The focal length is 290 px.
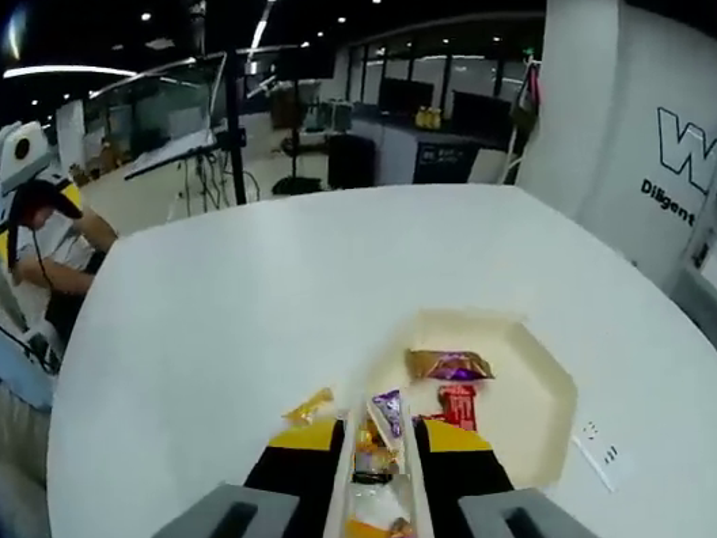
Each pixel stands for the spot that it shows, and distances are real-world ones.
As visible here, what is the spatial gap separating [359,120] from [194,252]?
2532mm

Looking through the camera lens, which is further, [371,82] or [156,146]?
[371,82]

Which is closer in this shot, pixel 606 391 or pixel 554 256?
pixel 606 391

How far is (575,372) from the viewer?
0.838ft

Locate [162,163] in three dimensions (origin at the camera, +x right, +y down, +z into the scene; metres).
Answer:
(-0.499, -0.277, 0.569)

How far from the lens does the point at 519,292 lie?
0.38 meters

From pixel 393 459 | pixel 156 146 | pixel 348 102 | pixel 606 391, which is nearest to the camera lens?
pixel 393 459

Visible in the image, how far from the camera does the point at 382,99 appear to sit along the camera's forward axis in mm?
2422

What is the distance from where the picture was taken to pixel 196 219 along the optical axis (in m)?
0.54

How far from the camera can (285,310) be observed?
33.1 centimetres

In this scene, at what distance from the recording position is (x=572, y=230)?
61.5 cm

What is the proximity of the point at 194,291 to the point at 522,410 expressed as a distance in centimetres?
41.9

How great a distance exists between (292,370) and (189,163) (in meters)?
3.96

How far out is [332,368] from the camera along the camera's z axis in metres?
0.27

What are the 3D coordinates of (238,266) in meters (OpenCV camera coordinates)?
(-0.178, -0.005, 0.400)

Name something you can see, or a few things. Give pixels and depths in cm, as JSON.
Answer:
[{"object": "small orange-wrapped candy", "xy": [372, 457], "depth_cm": 18.3}, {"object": "brown-purple packet", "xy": [450, 364], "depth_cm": 24.2}, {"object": "red packet", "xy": [459, 405], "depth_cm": 21.3}, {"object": "cream tray", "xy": [537, 408], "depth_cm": 21.5}]

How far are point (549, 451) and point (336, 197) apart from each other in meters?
0.59

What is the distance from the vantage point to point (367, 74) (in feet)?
15.59
